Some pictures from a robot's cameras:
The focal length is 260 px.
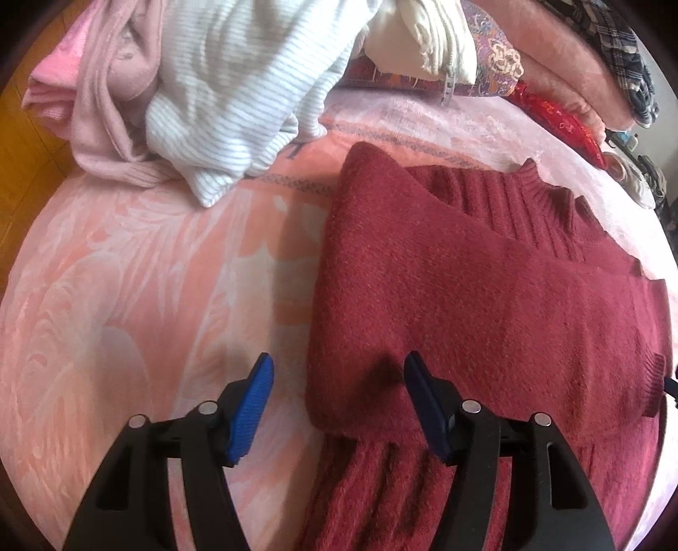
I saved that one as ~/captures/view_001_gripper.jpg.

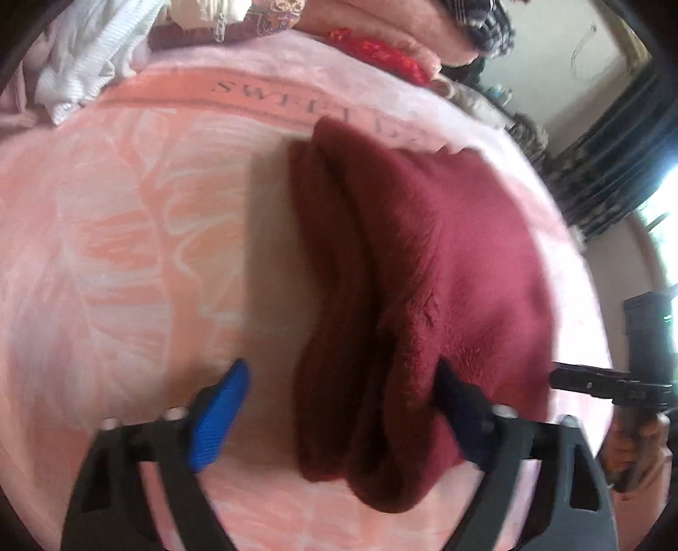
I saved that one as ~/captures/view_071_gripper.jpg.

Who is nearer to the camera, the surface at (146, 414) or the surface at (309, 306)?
The surface at (146, 414) is closer.
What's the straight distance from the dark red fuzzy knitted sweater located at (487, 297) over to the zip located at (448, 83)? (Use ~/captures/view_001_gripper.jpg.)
My estimate is 22.9 cm.
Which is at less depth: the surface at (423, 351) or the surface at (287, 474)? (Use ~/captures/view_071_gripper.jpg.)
The surface at (423, 351), by the look of it.
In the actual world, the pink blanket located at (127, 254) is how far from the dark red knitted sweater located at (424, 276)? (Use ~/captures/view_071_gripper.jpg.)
Around 17.0 cm, point to point.
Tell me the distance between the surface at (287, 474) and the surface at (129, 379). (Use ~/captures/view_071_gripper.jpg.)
roughly 10.1 cm
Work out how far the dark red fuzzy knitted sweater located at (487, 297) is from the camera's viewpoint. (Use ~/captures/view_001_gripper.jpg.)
Around 13.7 cm.
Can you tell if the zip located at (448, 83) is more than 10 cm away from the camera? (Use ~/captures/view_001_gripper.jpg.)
Yep
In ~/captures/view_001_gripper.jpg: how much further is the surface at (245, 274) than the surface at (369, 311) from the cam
Approximately 4.3 cm.
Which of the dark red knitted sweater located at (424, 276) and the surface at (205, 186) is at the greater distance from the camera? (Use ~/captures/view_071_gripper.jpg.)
The surface at (205, 186) sits farther back.
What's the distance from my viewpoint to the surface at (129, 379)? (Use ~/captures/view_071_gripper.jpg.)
About 9.9 cm.
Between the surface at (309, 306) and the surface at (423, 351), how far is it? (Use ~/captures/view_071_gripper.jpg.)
Roughly 8.3 cm.
